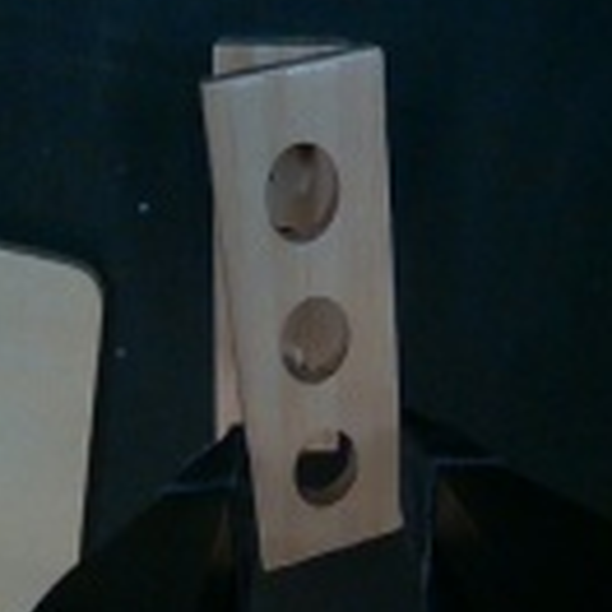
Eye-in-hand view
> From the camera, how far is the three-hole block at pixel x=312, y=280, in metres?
0.121 metres.
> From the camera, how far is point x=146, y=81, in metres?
0.160 metres.
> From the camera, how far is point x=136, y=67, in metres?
0.159 metres.
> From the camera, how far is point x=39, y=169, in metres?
0.162 metres.
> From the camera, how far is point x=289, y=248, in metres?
0.119 metres.
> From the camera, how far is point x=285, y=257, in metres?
0.119 metres.
